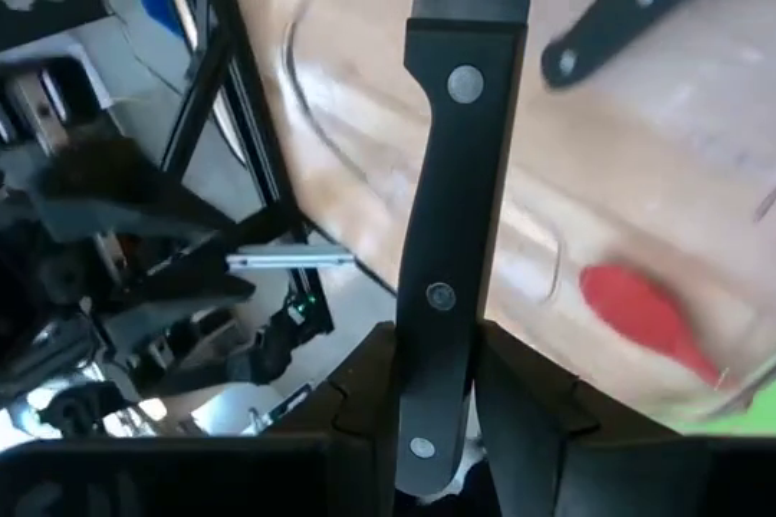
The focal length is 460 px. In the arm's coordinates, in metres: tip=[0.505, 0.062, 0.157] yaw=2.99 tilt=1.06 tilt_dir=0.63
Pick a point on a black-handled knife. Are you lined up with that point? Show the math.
Black-handled knife: at (466, 33)
Spot straight below the gripper: (756, 90)
Error right in the picture ≈ -0.026 m
Error up in the picture ≈ 0.056 m
Picture right, in the arm's axes = (cos(yaw), sin(yaw)) = (cos(2.99), sin(2.99)) = (-0.989, 0.151)
Picture up, in the arm's axes = (-sin(yaw), cos(yaw)) = (-0.151, -0.989)
Move = error right · picture right + error up · picture up = -0.026 · (-0.989, 0.151) + 0.056 · (-0.151, -0.989) = (0.017, -0.059) m
Goal = tip + move = (0.505, 0.062) + (0.017, -0.059) = (0.522, 0.003) m
Length of the move = √(0.017² + (-0.059)²) = 0.061 m
Lined up (within 0.02 m)? 0.061 ≥ 0.02, so no
